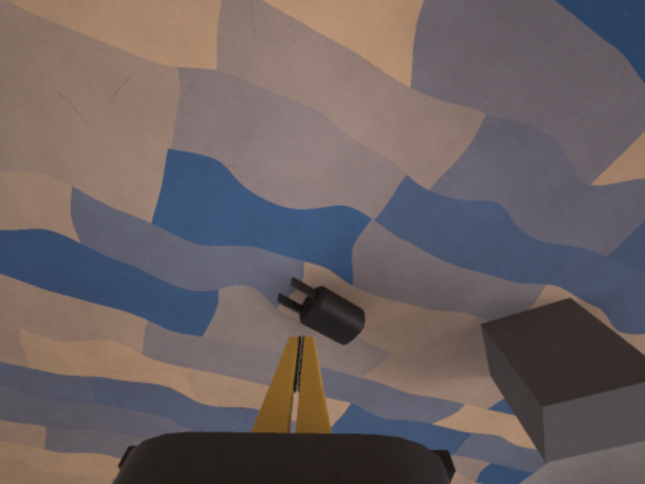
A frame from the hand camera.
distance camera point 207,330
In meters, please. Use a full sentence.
Point 207,330 sits 0.167m from the camera.
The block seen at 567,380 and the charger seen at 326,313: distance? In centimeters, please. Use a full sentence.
Going straight from the block seen at 567,380 to the charger seen at 326,313 covers 11.6cm.
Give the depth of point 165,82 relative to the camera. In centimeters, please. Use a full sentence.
Seen from the camera, point 165,82 lies at a depth of 10.8cm.
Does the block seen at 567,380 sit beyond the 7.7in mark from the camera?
No.
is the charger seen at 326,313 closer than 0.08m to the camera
No.
